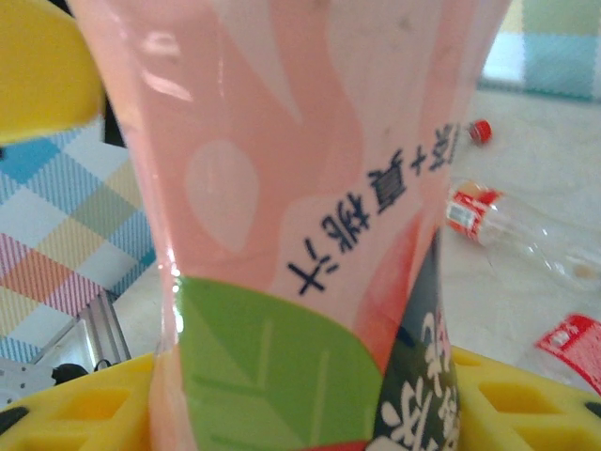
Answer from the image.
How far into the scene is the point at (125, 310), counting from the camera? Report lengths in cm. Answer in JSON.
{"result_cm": 70.4}
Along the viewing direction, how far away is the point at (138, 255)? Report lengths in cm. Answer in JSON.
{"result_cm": 79.8}
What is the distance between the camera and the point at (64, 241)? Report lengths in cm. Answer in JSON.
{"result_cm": 69.9}
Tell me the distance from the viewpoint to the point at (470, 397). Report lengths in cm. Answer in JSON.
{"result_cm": 6.5}
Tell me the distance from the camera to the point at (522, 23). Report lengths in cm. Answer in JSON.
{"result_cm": 48.6}
